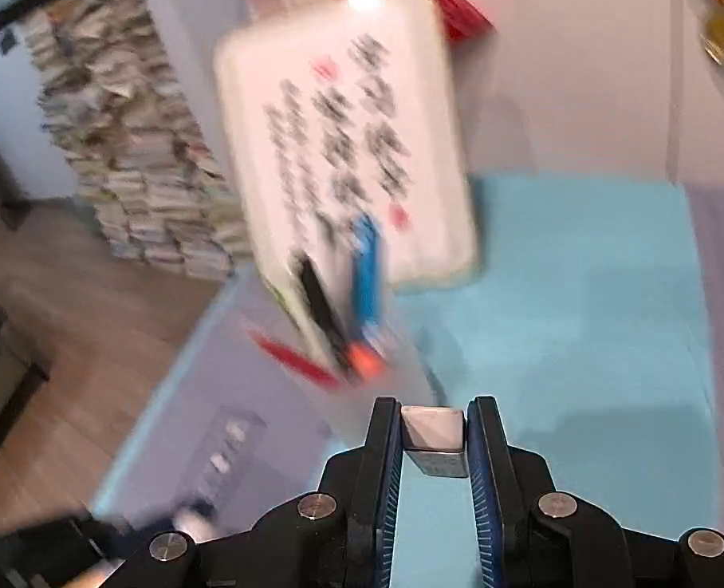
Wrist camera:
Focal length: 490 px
Estimate the camera's range to the spot at <313, 475>. In millimetres, please. Leave out the unit. Answer: 310
How far into the scene is the spot at <215, 125>, counting from the camera, in millimetres? Leave out the unit. Answer: 802
depth from camera for the spot at <433, 540>
In millimetres, please. Leave out the unit. Answer: 255
Could you work out the distance between the spot at <347, 299> and the spot at <668, 243>, in millimetres? Leave out the unit. Answer: 271
Estimate the camera's range to the spot at <88, 179>. In millimetres, please. Leave out the unit. Answer: 1407
